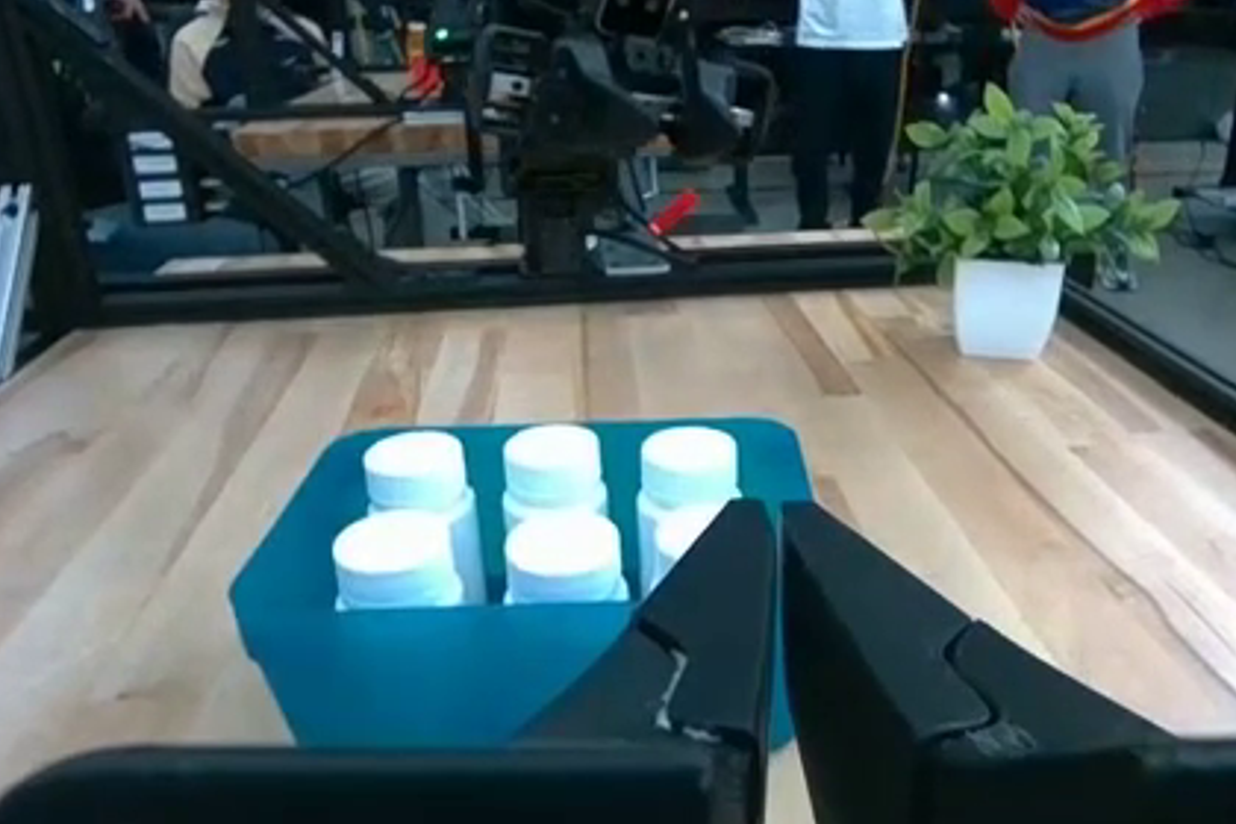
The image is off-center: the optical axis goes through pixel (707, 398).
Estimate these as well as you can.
Give the position of the potted plant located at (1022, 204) in the camera frame (x right, y up, z backward), in centimeters.
(19.5, 11.3, -57.7)
